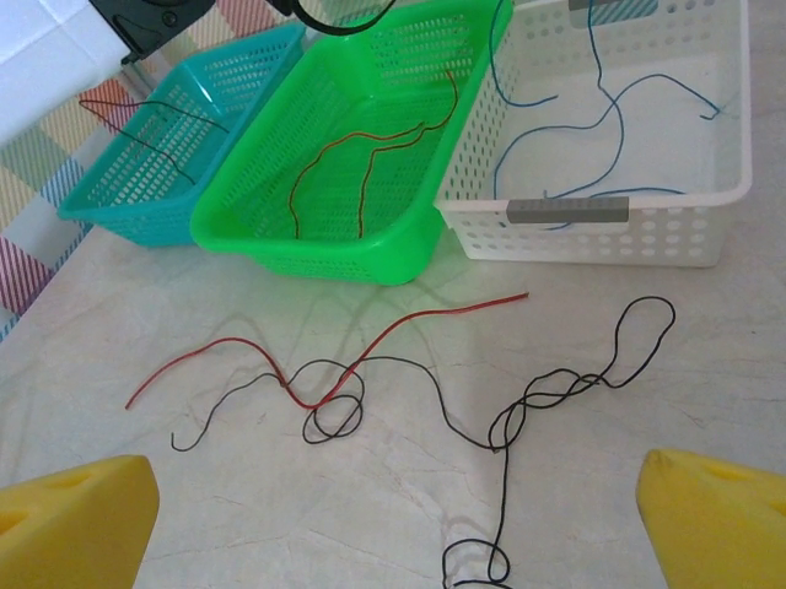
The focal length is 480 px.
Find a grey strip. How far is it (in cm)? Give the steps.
Pixel: (609, 209)
Edge pixels: (506, 212), (628, 209)
Span in pixels = √((628 − 506)² + (212 − 209)²) = 122 px
Real span ≈ 7.9 cm
Distance = focal length × real span / span in pixels = 480 × 7.9 / 122 = 31.1 cm
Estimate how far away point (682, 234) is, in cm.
32.0
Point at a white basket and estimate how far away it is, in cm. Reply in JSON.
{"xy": [692, 39], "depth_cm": 46.7}
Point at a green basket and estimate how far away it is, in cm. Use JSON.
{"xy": [377, 80], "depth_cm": 64.7}
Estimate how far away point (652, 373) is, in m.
0.323
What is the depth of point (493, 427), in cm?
34.1
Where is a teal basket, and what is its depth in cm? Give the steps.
Pixel: (140, 190)
Edge pixels: (118, 233), (287, 25)
Span in pixels = √((287 − 118)² + (233 − 25)²) = 268 px
Real span ≈ 36.6 cm
Distance = focal length × real span / span in pixels = 480 × 36.6 / 268 = 65.6 cm
